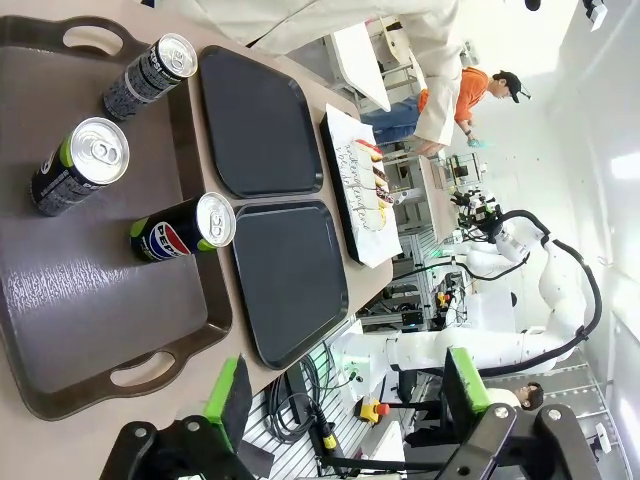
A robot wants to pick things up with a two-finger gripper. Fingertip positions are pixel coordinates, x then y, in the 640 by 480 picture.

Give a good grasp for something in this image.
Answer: [[140, 41], [178, 95]]

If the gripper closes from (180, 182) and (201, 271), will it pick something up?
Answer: Yes

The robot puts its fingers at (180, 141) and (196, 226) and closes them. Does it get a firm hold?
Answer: No

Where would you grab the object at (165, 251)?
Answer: [[186, 189], [205, 261]]

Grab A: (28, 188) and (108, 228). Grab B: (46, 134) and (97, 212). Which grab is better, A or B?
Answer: B

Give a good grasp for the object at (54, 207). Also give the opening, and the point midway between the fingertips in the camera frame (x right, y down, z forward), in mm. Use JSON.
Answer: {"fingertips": [[60, 126], [109, 199]], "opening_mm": 73, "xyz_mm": [-185, -64, 238]}

